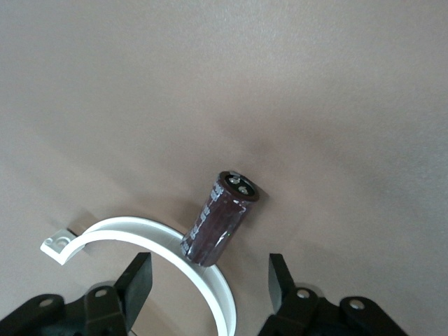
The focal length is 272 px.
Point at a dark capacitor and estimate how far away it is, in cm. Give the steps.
Pixel: (220, 218)
Endpoints: (190, 259), (245, 177)
Size in the image = √((245 − 190)² + (259 − 177)²) = 99 px
Actual size ≈ 6.6 cm
Depth = focal length × actual size ÷ size in the image = 272 × 6.6 ÷ 99 = 18.1 cm
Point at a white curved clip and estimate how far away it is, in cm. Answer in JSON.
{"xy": [165, 241], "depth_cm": 19.8}
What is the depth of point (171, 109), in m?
0.18
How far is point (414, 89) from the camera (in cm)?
14.1
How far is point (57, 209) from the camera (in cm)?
24.3
